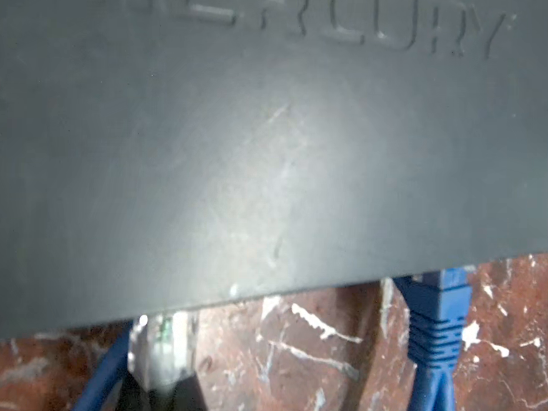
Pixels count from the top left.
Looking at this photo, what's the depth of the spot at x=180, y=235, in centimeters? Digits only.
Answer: 6.9
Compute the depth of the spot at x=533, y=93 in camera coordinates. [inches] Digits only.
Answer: 5.1
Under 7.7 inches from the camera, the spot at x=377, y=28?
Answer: yes
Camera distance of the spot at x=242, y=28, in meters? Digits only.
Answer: 0.074
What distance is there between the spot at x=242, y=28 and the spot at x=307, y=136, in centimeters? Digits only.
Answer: 2.3
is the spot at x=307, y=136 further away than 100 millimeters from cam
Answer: no
